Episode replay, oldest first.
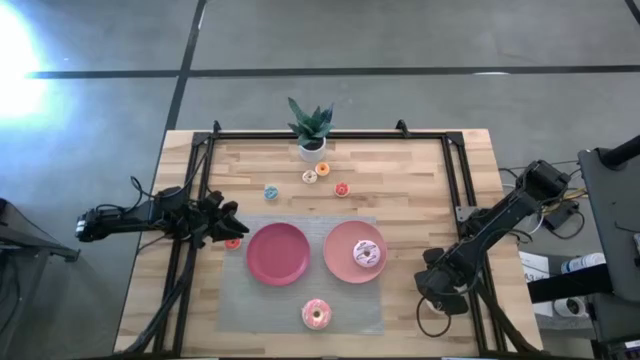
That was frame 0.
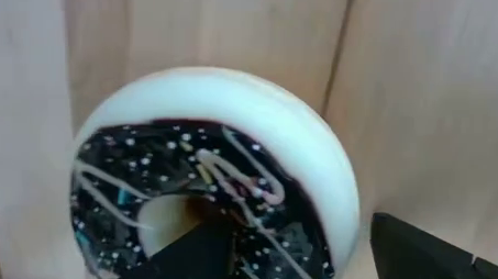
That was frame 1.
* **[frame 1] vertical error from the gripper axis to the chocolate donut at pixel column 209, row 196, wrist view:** 1.8 centimetres up
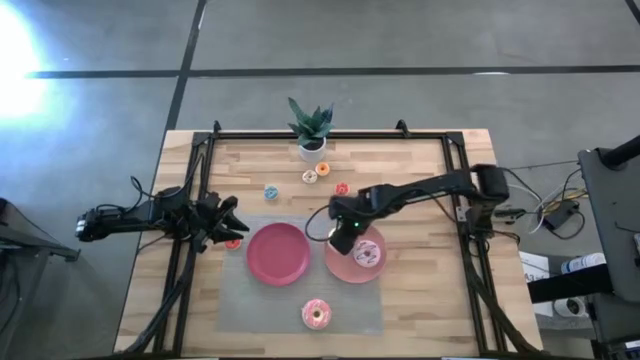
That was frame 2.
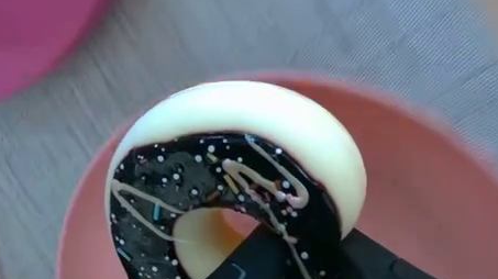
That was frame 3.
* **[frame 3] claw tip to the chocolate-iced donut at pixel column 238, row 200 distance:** 3.5 centimetres
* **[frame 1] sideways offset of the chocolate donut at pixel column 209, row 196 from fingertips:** 2.7 centimetres to the left
